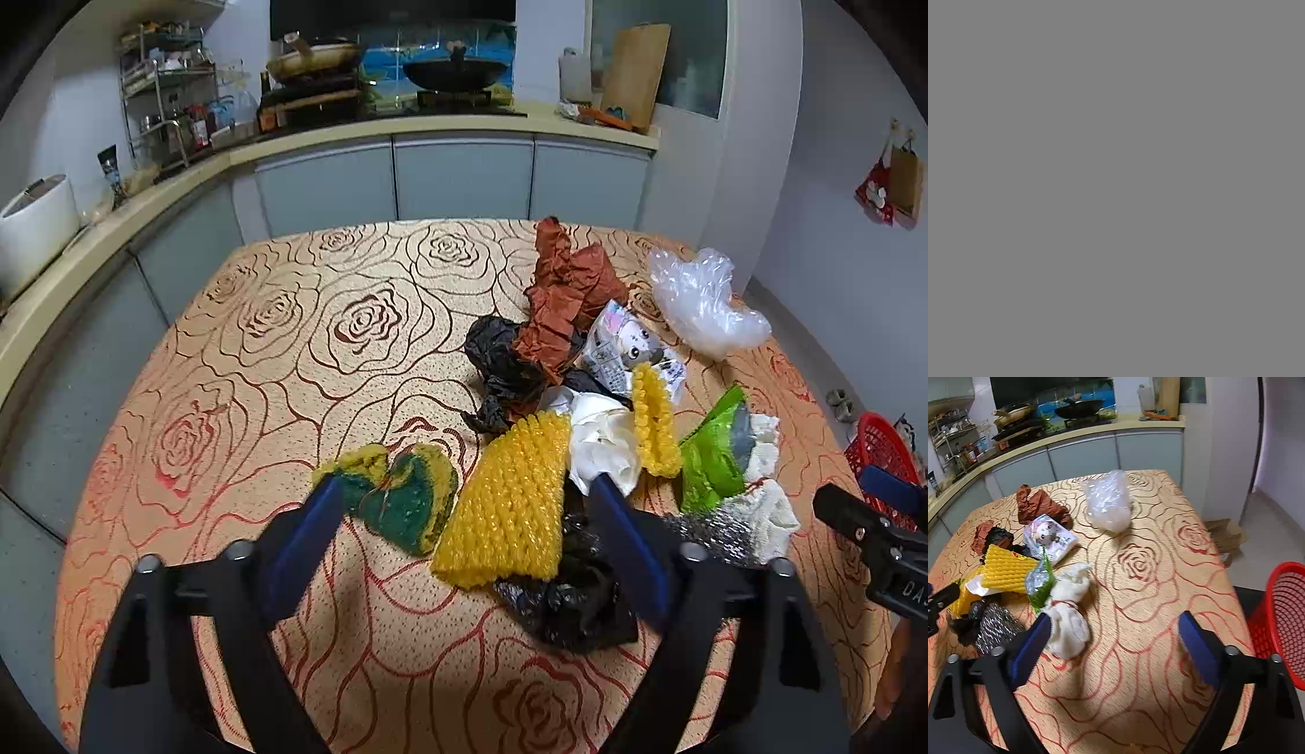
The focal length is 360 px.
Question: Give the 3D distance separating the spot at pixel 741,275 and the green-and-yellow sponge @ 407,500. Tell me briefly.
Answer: roughly 1184 millimetres

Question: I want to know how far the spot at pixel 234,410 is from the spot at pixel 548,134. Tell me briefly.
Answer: Approximately 939 millimetres.

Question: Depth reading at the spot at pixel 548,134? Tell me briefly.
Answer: Maybe 744 millimetres.

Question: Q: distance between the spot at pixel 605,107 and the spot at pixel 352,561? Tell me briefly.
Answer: About 1337 millimetres.

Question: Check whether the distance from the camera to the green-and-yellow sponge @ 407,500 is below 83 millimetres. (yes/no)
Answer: No

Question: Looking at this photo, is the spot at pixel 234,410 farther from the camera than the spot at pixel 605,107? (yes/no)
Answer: No

